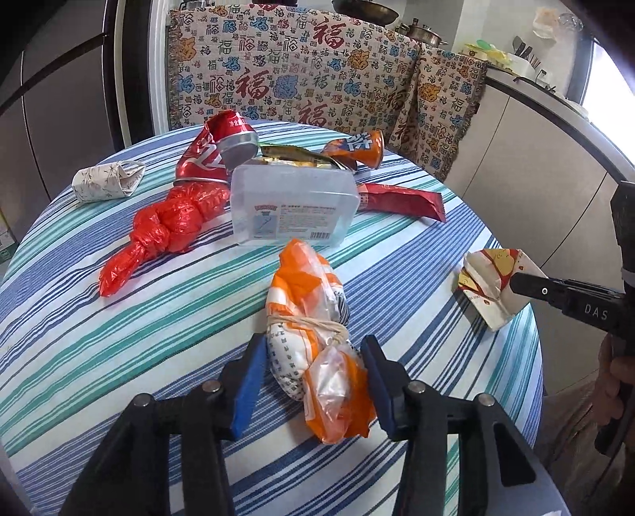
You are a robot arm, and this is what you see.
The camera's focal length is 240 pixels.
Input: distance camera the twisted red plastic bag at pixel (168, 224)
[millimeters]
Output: 150 millimeters
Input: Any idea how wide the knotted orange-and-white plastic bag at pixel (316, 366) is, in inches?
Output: 1.5 inches
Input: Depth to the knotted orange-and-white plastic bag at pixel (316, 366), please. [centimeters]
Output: 9.8 centimeters
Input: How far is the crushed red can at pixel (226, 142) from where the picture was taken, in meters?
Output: 0.169 meters
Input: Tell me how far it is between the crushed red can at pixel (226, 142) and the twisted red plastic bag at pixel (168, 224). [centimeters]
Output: 8.1 centimeters
